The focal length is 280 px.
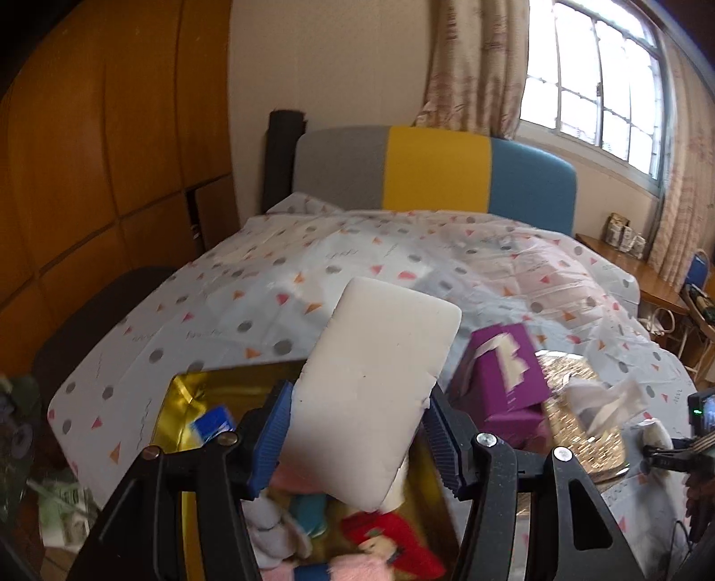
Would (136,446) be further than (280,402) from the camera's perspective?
Yes

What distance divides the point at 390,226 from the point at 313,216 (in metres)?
0.261

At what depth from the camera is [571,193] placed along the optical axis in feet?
2.378

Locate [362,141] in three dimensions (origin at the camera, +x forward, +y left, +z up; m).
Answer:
(0.885, -0.029, 0.636)

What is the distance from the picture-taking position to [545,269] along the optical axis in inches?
21.56

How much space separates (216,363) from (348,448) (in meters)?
0.352

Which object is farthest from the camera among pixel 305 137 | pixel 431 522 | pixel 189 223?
pixel 189 223

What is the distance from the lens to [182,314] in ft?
1.555

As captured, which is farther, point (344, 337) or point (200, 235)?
point (200, 235)

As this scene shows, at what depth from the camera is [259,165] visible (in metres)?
1.241

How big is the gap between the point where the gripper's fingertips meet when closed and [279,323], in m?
0.338

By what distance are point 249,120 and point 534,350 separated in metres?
1.538

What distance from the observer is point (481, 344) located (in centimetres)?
23.3

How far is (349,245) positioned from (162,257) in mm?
870

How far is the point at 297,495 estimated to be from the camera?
0.207 meters

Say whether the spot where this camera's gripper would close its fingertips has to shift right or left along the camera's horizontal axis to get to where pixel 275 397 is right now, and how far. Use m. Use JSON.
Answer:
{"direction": "left", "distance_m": 0.030}

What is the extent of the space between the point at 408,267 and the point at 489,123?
81.0 centimetres

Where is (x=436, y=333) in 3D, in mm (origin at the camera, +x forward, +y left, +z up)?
(112, -35, -9)

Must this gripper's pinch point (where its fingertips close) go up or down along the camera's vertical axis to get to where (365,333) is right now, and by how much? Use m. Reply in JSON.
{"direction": "up", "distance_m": 0.026}

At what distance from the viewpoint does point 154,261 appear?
89.8cm

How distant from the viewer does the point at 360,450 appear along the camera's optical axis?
0.314ft

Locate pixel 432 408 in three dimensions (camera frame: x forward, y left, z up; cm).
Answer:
(9.6, -2.9, -3.6)

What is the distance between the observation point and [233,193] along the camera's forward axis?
1330mm

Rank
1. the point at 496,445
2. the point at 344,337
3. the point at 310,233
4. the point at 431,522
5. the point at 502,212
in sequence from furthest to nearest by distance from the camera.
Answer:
1. the point at 502,212
2. the point at 310,233
3. the point at 431,522
4. the point at 344,337
5. the point at 496,445

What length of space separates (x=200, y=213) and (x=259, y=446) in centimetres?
134.6

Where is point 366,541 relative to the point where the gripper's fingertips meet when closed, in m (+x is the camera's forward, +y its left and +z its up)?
(0.042, -0.010, -0.160)

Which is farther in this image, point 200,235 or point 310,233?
point 200,235
